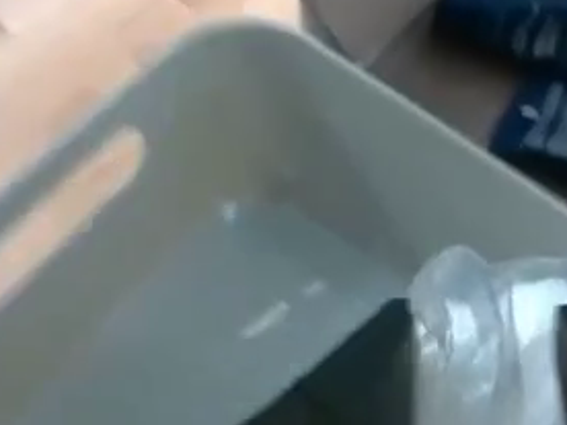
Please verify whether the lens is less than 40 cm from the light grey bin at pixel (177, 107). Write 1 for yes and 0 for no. 1
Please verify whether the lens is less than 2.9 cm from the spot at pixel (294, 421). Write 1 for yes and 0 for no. 0
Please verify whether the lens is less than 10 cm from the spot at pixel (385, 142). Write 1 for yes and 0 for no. 0
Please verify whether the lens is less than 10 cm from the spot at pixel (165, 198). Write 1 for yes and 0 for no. 0
